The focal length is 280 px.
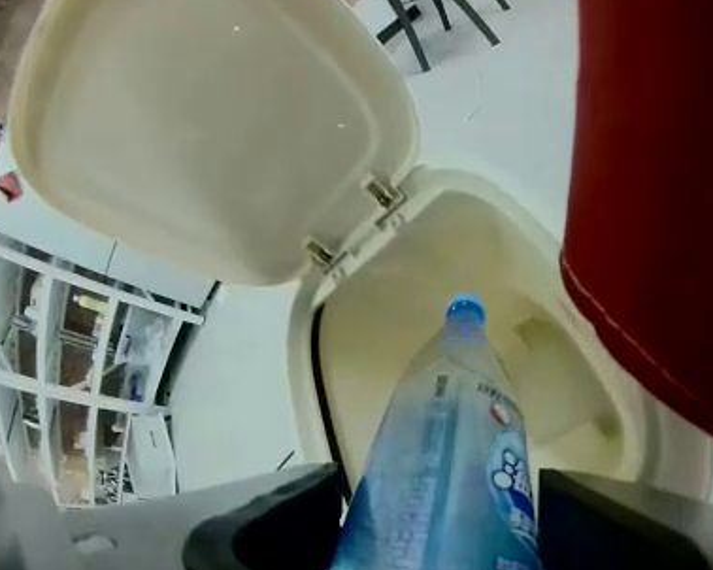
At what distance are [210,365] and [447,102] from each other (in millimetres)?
1734

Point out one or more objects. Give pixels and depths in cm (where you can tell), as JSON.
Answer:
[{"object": "bin", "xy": [570, 365]}, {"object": "bottle", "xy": [438, 463], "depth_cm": 7.2}]

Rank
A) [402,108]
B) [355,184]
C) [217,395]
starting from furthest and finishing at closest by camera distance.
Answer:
1. [217,395]
2. [355,184]
3. [402,108]

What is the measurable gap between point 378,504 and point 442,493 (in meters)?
0.019

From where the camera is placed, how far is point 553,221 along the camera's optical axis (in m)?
0.514

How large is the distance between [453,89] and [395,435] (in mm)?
1245

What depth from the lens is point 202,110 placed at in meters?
0.146

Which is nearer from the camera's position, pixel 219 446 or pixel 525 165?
pixel 525 165

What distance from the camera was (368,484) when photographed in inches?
3.02

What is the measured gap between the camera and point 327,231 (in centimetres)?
22.8

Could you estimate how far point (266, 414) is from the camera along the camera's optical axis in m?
1.023

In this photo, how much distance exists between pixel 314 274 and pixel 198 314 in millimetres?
2007

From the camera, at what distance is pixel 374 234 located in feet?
0.732

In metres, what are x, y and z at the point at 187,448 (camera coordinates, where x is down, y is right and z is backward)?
(0.943, -1.098, -1.556)

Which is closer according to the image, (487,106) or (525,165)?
(525,165)

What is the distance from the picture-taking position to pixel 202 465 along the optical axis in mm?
1330

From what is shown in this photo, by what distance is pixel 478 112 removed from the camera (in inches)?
32.42

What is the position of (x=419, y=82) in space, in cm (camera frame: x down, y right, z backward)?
(-93.3, 23.6, -118.2)
